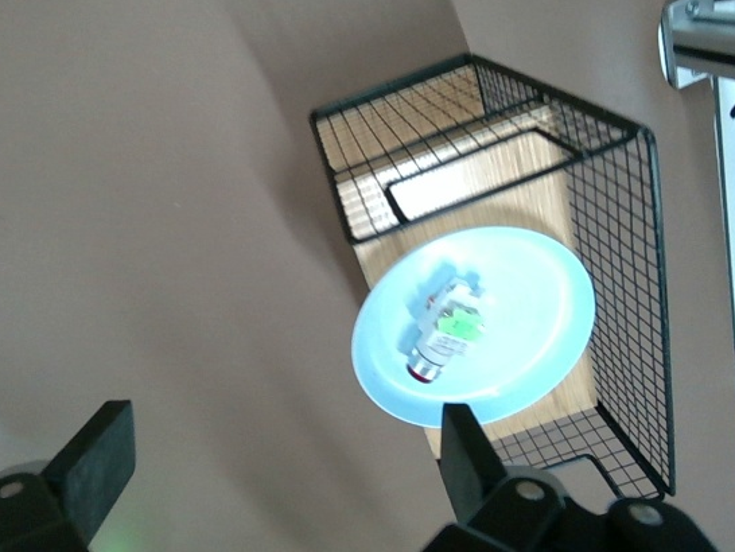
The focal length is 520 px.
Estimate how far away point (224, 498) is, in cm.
70.3
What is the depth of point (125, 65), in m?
0.45
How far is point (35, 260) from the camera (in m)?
0.52
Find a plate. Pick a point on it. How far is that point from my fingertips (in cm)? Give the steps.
Where the fingertips would meet: at (287, 431), depth ~ 16.4 cm
Plate: at (536, 306), depth ~ 39.9 cm
Forward = object depth - fingertip depth = 39.9 - 16.4 = 23.5 cm
Right of the fingertips ~ 17.6 cm
Down from the fingertips ~ -0.7 cm
Straight-line distance = sqrt(forward**2 + right**2 + down**2) = sqrt(23.5**2 + 17.6**2 + (-0.7)**2) = 29.4 cm
